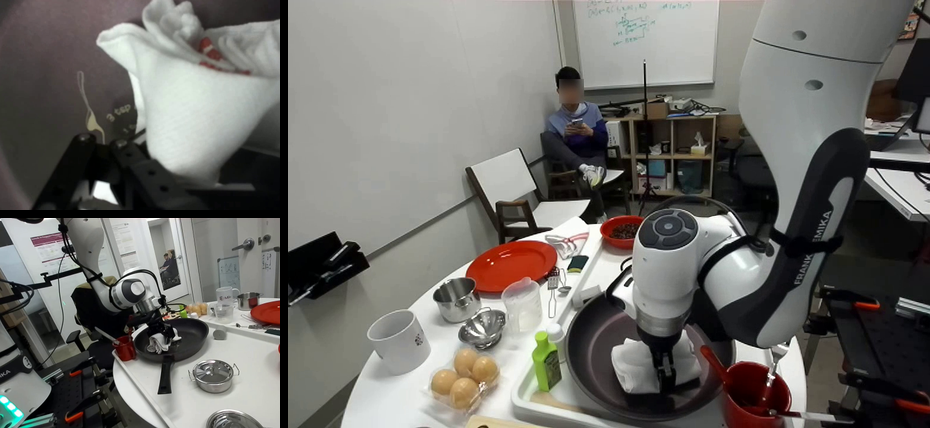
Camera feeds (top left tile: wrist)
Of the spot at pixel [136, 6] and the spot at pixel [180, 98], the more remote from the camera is the spot at pixel [136, 6].
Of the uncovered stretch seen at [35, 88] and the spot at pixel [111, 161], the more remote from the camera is the uncovered stretch seen at [35, 88].
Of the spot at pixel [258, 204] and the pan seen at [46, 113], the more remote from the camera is the pan seen at [46, 113].
